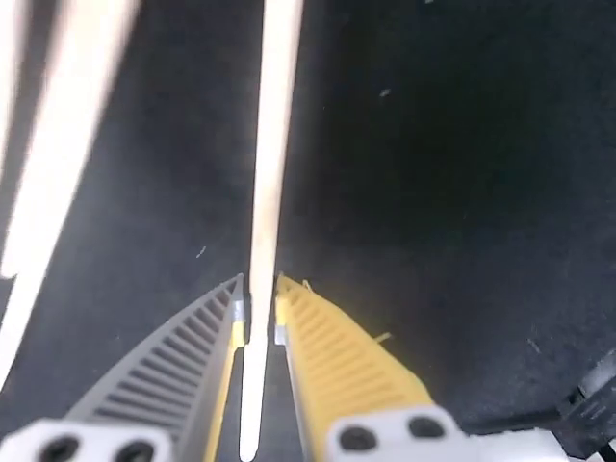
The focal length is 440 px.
How far from the spot at pixel (105, 398) is the spot at pixel (341, 163)? [m]
0.087 meters
Give me the range from the camera to the single chopstick at (270, 173). [m]
If something is missing from the image, reply "not visible".
0.133 meters
How far is the spot at pixel (295, 19) from the spot at pixel (36, 309)? [m]
0.131 meters
